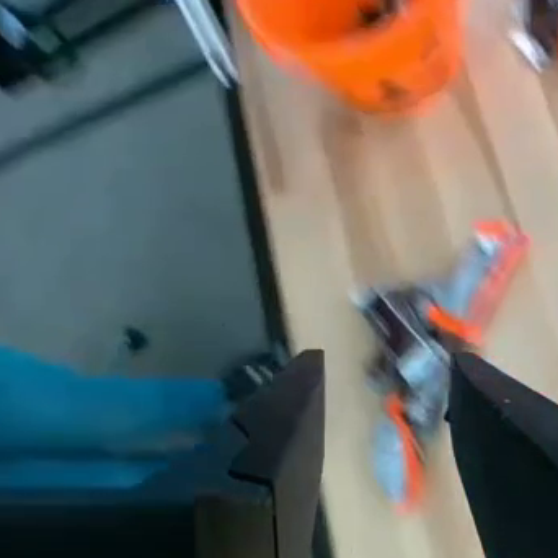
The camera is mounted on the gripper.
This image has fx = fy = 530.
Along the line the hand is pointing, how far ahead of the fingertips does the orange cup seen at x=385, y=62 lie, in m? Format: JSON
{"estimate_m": 0.257}
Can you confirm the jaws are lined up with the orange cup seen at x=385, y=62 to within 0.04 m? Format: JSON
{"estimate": false}
